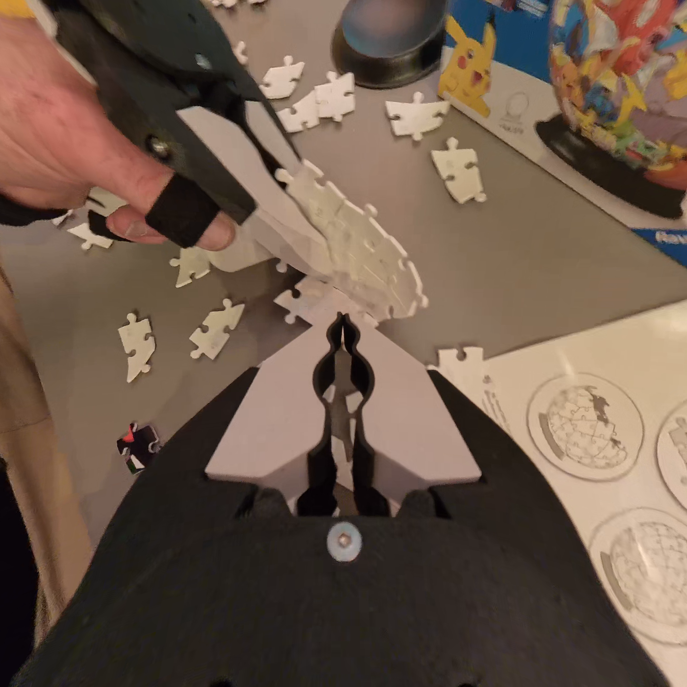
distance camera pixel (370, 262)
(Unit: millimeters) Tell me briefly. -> Looks like 148 mm.
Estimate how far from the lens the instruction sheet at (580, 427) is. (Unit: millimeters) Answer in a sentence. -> The camera is 142 mm from the instruction sheet at (580, 427).
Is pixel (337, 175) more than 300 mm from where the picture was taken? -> no
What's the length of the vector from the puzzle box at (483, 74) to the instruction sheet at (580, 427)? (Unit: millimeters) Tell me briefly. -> Roughly 194 mm.
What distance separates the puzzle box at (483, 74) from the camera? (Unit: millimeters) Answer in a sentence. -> The puzzle box at (483, 74) sits about 158 mm away.
